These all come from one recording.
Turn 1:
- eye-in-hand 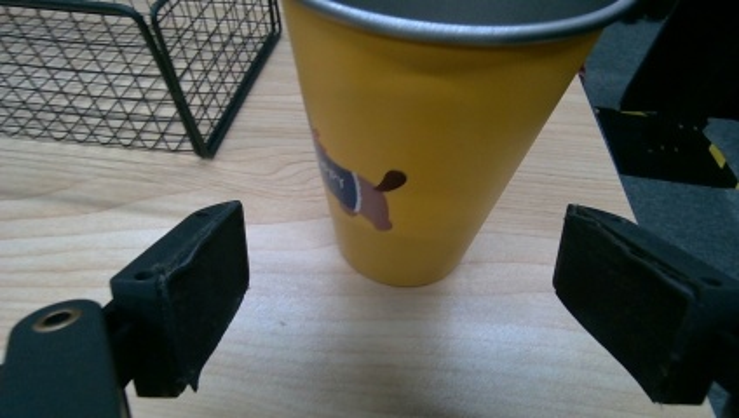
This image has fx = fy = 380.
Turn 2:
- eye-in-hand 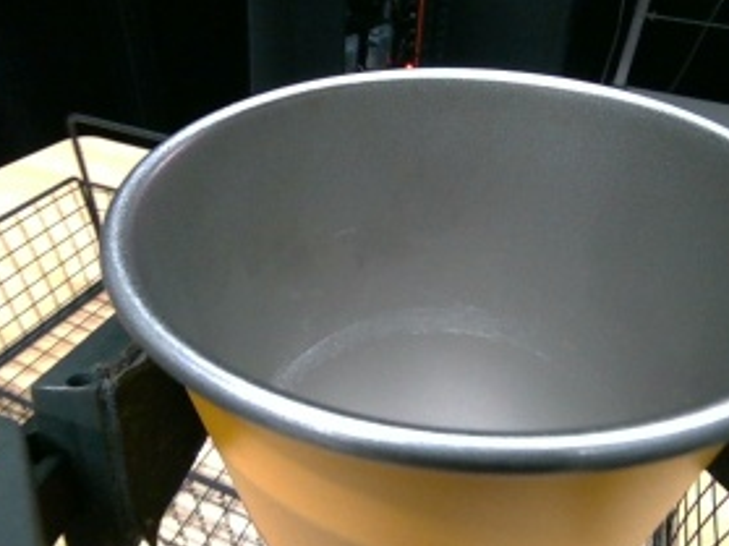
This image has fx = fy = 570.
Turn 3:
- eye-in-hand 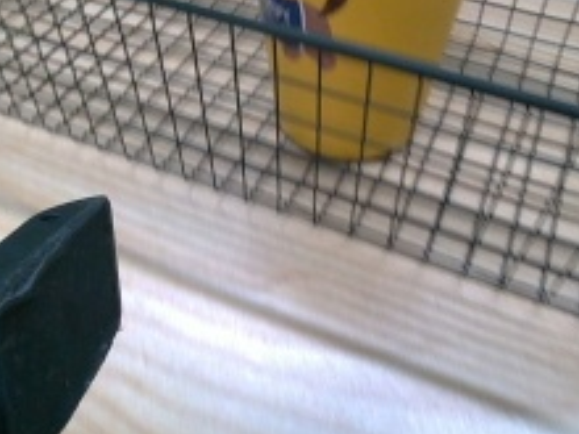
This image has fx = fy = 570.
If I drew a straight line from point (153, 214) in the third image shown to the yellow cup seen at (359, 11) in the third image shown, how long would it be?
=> 10.1 centimeters.
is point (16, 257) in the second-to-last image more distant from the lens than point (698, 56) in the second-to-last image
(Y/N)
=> N.
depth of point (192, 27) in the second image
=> 153.5 centimeters.
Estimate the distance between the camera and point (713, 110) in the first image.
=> 102.4 centimeters.
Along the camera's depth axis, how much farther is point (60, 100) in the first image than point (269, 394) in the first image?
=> 9.9 centimeters.
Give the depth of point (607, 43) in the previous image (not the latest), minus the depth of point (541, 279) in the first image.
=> 147.6 centimeters.
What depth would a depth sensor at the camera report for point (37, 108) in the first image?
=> 22.3 centimeters.
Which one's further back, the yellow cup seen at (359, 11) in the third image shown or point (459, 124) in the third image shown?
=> Point (459, 124) in the third image shown.
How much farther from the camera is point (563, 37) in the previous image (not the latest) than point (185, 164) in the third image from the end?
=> 116.0 centimeters.
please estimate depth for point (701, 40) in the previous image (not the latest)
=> 156.2 centimeters.
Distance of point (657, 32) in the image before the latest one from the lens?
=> 159.7 centimeters.
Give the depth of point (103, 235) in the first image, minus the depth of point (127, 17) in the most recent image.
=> -12.3 centimeters.
